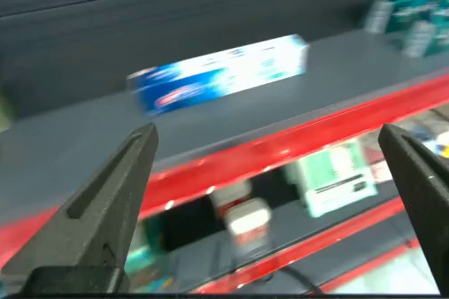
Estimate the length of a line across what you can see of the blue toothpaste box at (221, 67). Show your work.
Physical span ≈ 5.1 cm
Opposite edges: (217, 52), (229, 94)
Span in the image = √((229 − 217)² + (94 − 52)²) = 44 px
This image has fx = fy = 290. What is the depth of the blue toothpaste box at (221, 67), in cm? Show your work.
Depth = focal length × physical span / span in the image = 290 × 5.1 / 44 = 33.6 cm
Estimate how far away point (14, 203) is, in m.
0.28
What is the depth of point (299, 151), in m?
0.35
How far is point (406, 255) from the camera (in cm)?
112.1
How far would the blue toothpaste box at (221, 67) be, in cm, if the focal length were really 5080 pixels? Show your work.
Depth = focal length × physical span / span in the image = 5080 × 5.1 / 44 = 588.8 cm
